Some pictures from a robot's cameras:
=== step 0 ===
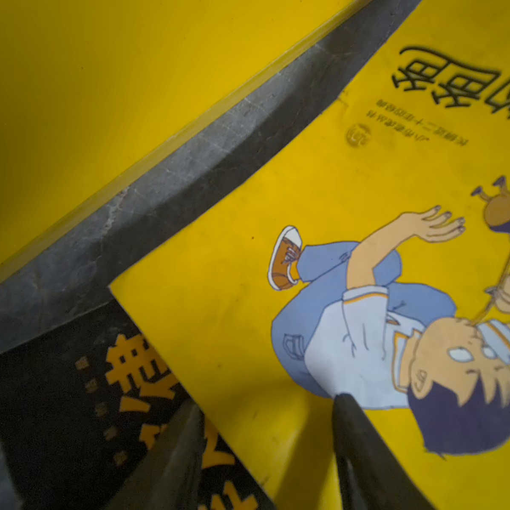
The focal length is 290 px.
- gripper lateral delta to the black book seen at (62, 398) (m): left by 0.063
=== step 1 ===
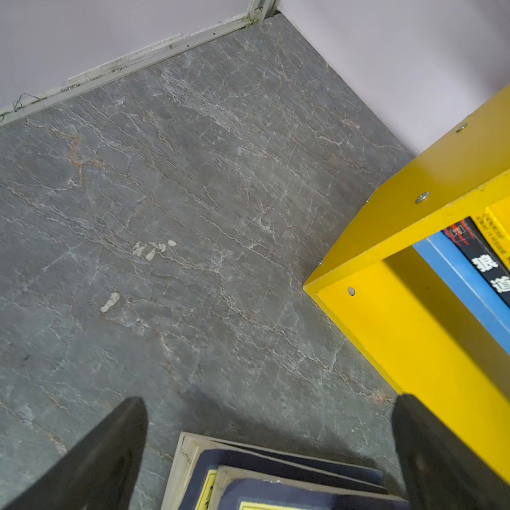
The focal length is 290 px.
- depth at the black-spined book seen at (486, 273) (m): 0.190
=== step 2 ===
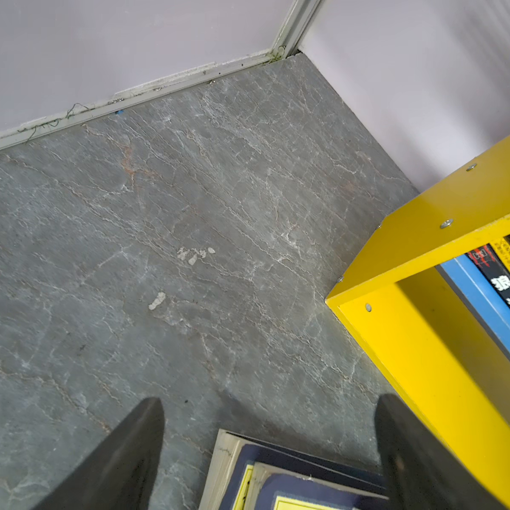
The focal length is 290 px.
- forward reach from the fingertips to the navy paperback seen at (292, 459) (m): 0.068
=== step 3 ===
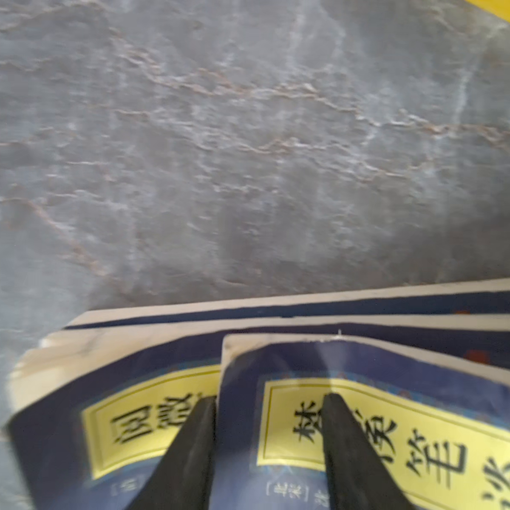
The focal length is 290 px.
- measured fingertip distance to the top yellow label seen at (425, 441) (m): 0.051
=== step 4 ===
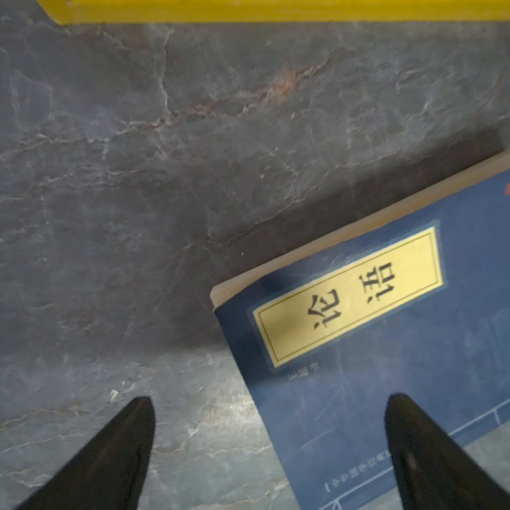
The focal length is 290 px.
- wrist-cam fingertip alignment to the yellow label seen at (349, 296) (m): right by 0.041, up by 0.011
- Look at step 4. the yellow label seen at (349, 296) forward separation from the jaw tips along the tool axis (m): 0.047
